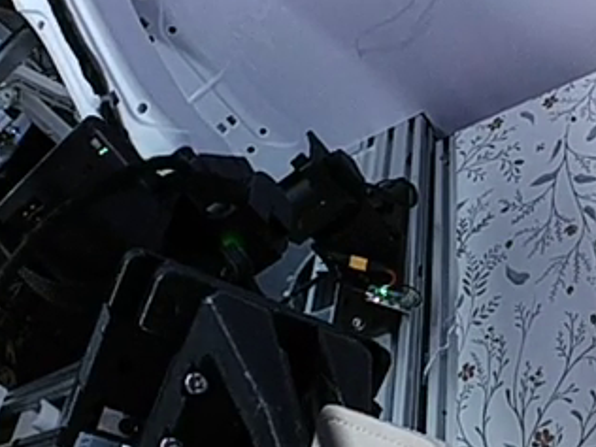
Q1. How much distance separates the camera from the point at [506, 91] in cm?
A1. 71.8

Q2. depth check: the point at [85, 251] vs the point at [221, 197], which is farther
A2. point at [221, 197]

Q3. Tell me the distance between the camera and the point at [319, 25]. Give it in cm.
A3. 71.1

